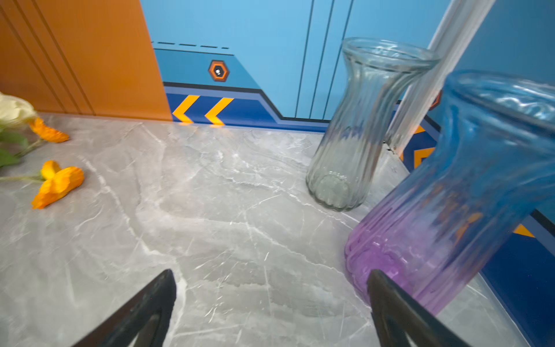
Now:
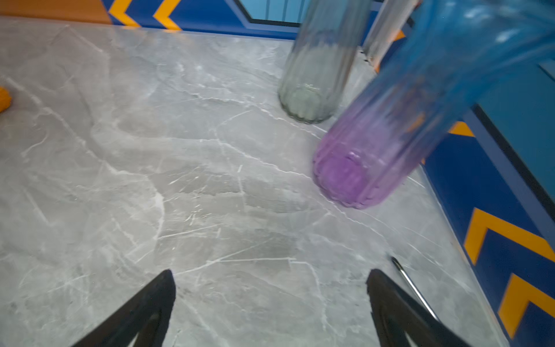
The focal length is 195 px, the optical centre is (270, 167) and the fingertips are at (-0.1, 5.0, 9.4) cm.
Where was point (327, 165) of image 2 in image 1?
[363, 261]
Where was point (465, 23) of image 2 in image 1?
[492, 147]
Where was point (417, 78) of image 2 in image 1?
[456, 183]
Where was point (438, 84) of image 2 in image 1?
[479, 193]
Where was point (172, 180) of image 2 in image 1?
[198, 264]
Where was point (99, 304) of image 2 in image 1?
out of view
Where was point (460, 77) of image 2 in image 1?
[502, 193]
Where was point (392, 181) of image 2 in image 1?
[448, 289]
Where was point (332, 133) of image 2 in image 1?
[366, 225]
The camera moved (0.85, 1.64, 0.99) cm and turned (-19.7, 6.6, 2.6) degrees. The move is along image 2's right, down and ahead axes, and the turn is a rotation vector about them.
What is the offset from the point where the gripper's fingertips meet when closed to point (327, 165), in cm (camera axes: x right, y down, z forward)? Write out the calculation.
Same point in image 1: (363, 261)
Lens distortion: small, but non-square pixels can throw off triangulation
Estimated depth ~ 24.4 cm
Right of the camera = (x - centre x) * depth / focal length = (327 - 270) * 24.4 / 195 = 7.1 cm
Down from the camera = (y - centre y) * depth / focal length = (165 - 167) * 24.4 / 195 = -0.3 cm
Offset = (right, down, depth) - fingertips = (7.1, -0.3, 24.4) - (-0.1, 5.0, 9.4) = (7.2, -5.3, 15.0) cm
Between the fingers? no
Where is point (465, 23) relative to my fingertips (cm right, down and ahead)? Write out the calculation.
Same point in image 1: (492, 147)
Lens distortion: small, but non-square pixels can throw off triangulation
Estimated depth ~ 11.1 cm
Right of the camera ~ 11.2 cm
Down from the camera ~ -7.7 cm
Offset = (right, down, depth) - fingertips = (11.2, -7.7, 11.1) - (-0.1, 5.0, 9.4) = (11.3, -12.7, 1.7) cm
Between the fingers? no
